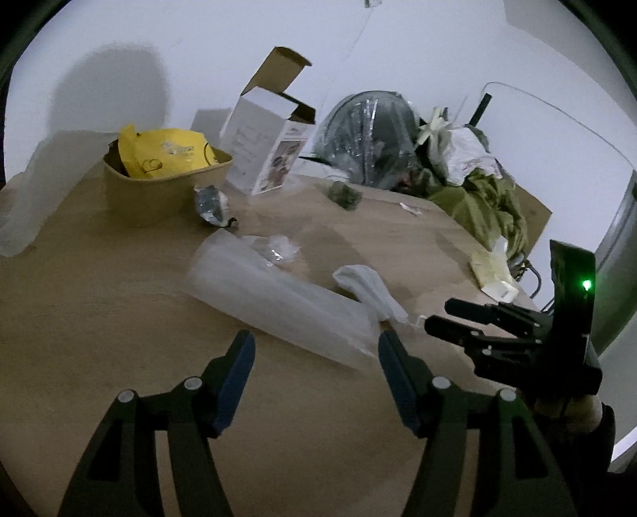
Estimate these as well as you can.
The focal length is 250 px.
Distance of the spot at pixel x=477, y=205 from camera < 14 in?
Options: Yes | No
No
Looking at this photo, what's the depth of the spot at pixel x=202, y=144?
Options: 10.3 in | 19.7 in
10.3 in
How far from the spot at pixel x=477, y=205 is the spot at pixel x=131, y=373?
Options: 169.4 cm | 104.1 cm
104.1 cm
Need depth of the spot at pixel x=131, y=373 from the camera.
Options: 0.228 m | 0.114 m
0.114 m
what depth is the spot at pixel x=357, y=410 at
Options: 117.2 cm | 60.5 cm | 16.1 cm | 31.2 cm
16.1 cm
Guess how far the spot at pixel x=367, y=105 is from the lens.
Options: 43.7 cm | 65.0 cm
65.0 cm
